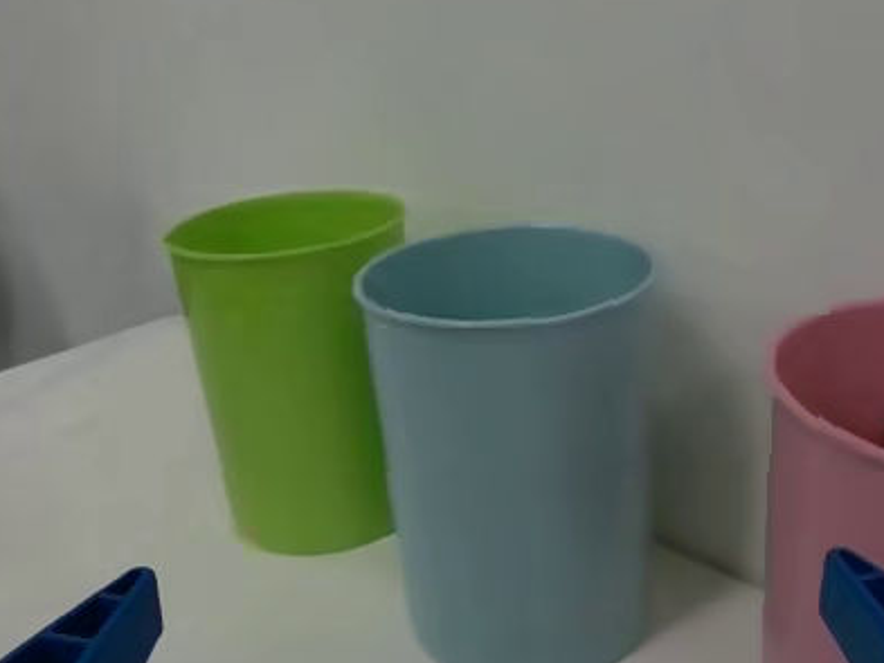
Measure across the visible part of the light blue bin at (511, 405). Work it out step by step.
Physical size ~ 13.8 cm
Edge pixels: (388, 457), (644, 457)
Apparent size = 644 - 388 = 256 px
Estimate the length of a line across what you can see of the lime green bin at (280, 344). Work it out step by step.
Physical size ~ 26.5 cm
Edge pixels: (283, 194), (283, 551)
Apparent size = 551 - 194 = 357 px
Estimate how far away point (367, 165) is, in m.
0.720
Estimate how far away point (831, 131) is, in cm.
43.8
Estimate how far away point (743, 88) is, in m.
0.463
